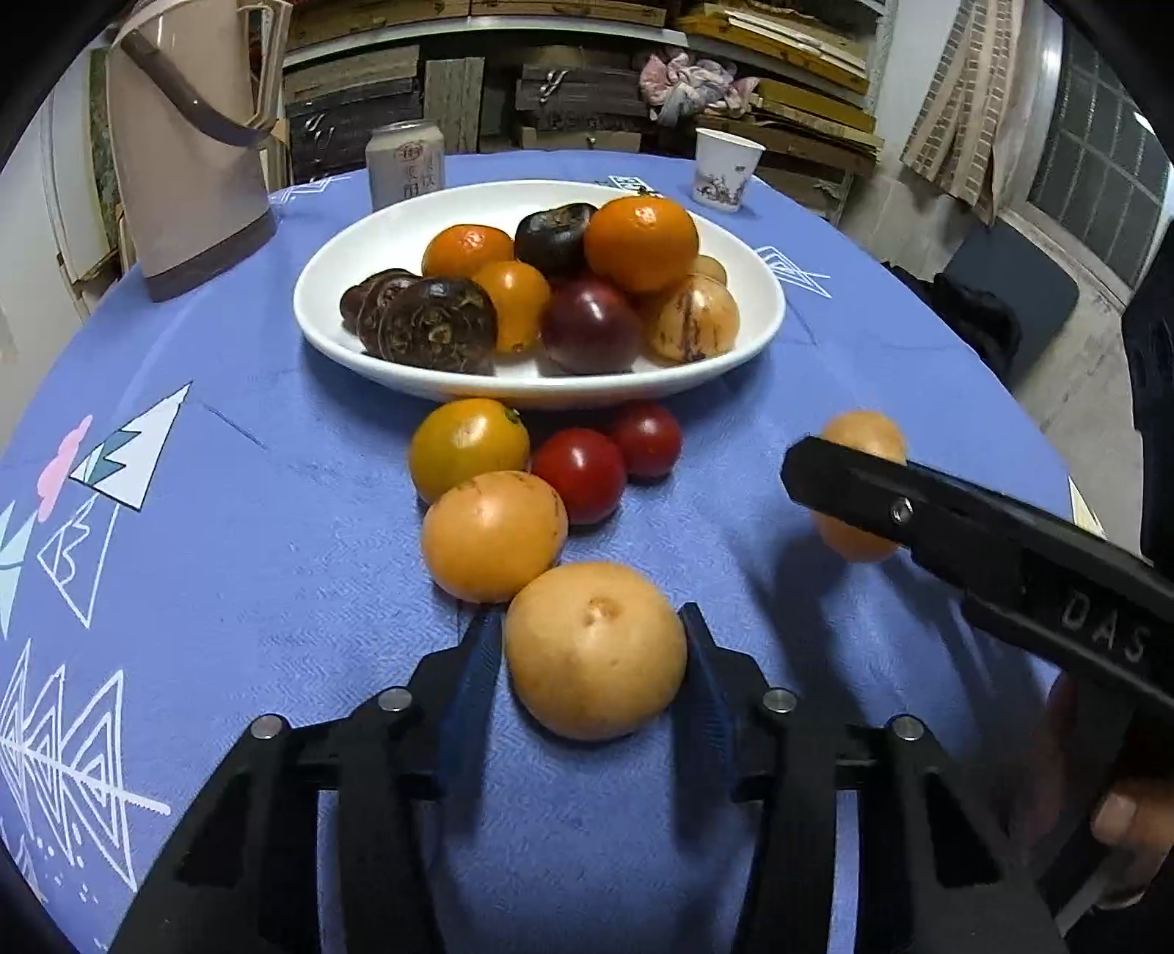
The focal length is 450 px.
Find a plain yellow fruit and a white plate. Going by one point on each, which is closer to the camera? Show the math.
Plain yellow fruit: at (596, 654), depth ≈ 9.1 cm
White plate: at (393, 236), depth ≈ 23.6 cm
Compare the depths: 9.1 < 23.6
Answer: plain yellow fruit
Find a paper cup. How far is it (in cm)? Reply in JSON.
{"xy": [727, 160], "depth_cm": 33.8}
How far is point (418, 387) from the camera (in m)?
0.134
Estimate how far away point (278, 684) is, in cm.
10.5
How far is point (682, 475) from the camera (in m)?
0.166
